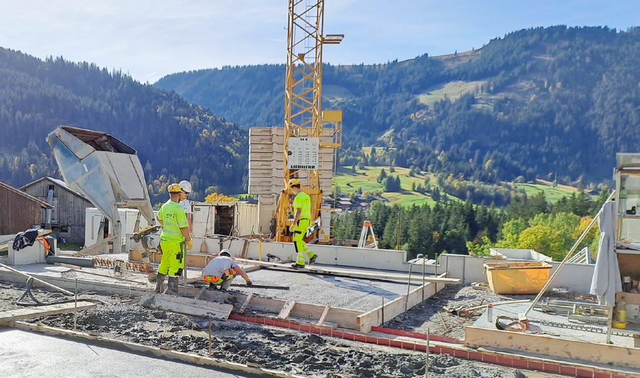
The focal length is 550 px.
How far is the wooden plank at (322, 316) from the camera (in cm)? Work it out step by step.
Edge pixels: (329, 305), (319, 325)
Physical size ≈ 36.5 cm
Apparent size = √((329 − 319)² + (325 − 305)²) = 22 px
Distance from the camera = focal length × physical size ÷ apparent size = 550 × 36.5 ÷ 22 = 912.5 cm
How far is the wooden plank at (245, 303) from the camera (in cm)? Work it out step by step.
Edge pixels: (251, 293), (240, 312)
Physical size ≈ 39.4 cm
Apparent size = √((251 − 240)² + (312 − 293)²) = 22 px
Distance from the camera = focal length × physical size ÷ apparent size = 550 × 39.4 ÷ 22 = 985.0 cm
